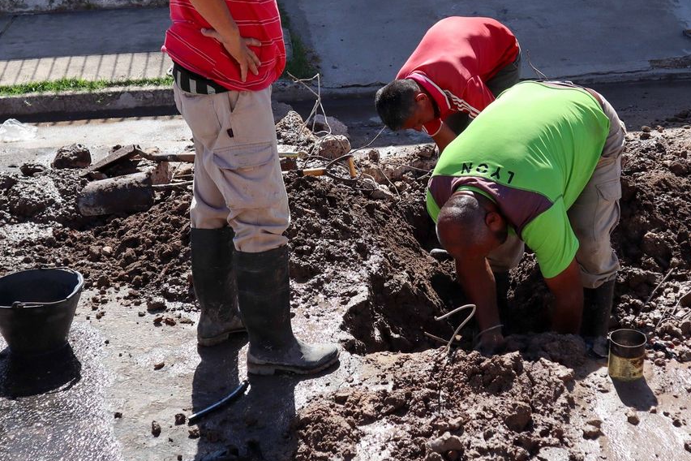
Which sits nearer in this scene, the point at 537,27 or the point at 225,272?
the point at 225,272

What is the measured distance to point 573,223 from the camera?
15.5ft

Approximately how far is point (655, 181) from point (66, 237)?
3.15 metres

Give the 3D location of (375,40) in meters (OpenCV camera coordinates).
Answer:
(0.27, -1.66, 9.46)

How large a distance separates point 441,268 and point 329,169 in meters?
0.93

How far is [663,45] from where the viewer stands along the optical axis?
9201 millimetres

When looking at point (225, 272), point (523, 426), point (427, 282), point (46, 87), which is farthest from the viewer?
point (46, 87)

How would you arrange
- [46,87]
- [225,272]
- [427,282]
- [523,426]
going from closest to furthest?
[523,426]
[225,272]
[427,282]
[46,87]

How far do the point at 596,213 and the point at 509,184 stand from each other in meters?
0.79

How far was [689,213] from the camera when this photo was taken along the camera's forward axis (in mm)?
5522

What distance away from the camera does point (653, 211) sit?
5.56 m

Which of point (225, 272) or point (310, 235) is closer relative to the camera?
point (225, 272)

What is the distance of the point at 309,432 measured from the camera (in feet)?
12.6

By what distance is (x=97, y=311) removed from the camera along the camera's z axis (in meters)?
5.01

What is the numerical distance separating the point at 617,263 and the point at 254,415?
1780 mm

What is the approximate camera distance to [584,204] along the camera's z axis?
4.70 meters

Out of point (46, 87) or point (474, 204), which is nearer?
point (474, 204)

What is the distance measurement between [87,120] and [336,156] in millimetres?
2997

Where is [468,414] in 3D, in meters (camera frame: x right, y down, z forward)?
(0.43, 0.63, 3.78)

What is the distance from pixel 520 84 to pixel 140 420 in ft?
7.07

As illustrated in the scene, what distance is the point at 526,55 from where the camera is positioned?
894 centimetres

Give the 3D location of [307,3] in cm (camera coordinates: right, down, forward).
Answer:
(-36, -217, 1031)

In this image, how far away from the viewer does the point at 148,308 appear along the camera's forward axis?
4988mm
